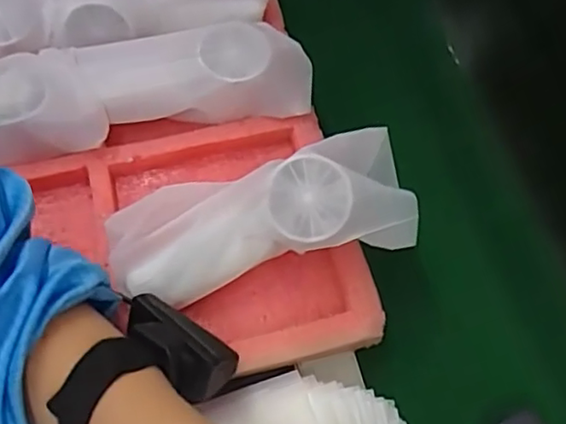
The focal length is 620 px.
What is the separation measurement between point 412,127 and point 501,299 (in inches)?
8.62

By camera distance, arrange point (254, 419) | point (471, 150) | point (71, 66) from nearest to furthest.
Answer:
point (254, 419)
point (71, 66)
point (471, 150)

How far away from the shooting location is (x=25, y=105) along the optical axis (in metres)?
0.415

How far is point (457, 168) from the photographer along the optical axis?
0.604 meters

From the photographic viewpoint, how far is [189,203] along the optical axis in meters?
0.400

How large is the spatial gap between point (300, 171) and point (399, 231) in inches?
2.89

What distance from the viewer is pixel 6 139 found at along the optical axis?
1.383 feet

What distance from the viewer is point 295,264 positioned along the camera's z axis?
1.416 feet

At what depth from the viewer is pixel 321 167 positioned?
1.241 feet

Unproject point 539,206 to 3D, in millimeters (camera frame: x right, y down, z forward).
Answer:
(263, -5, 648)

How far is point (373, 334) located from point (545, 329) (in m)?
0.341

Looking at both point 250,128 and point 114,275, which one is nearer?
point 114,275

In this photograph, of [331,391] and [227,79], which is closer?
[331,391]

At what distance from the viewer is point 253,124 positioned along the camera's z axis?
18.34 inches

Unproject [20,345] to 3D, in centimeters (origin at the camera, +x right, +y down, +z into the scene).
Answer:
(-12.9, 6.6, 29.7)

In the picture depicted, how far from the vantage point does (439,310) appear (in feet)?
2.121

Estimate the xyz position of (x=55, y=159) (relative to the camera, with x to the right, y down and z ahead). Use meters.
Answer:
(-0.164, -0.037, 0.439)

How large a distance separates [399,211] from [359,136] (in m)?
0.058

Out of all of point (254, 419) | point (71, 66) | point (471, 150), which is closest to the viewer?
point (254, 419)

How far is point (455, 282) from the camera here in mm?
642

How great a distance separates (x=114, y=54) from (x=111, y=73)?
0.019 metres

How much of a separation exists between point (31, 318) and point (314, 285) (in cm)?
19.1

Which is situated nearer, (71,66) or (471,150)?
(71,66)
